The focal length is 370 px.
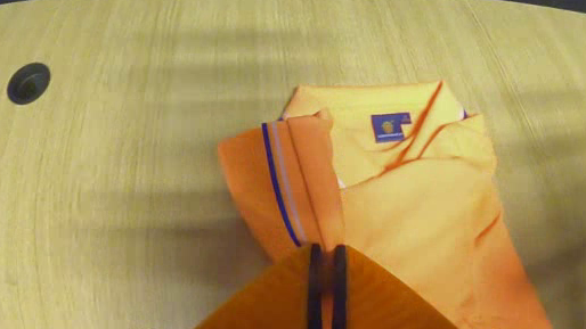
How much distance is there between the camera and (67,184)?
0.936 ft

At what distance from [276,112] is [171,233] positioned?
0.508 feet

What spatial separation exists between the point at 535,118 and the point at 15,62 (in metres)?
0.614

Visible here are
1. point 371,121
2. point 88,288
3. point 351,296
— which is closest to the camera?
point 351,296

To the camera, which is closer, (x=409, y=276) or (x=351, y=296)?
(x=351, y=296)

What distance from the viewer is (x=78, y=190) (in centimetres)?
28.5

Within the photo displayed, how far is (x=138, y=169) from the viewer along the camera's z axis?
0.978 feet

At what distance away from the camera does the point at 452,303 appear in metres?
0.287

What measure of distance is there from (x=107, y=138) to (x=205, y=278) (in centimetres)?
16.4

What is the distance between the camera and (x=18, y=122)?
11.63 inches

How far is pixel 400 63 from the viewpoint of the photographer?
0.368 meters

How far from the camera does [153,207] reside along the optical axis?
287mm

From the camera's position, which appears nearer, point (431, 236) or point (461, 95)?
point (431, 236)

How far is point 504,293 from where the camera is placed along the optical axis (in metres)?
0.285

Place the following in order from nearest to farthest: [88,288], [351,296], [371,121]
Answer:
[351,296] → [88,288] → [371,121]

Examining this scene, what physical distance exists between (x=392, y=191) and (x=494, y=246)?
0.423 feet

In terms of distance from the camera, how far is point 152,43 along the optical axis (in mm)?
342

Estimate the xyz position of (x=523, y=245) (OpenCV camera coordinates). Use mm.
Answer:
(222, 102, 303)

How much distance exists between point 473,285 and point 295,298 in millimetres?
255

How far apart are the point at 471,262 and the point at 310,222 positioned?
0.225m

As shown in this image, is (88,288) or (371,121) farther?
(371,121)

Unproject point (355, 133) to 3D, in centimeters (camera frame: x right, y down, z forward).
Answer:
(5.6, -3.1, 32.3)

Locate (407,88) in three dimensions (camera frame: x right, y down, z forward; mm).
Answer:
(113, -84, 340)
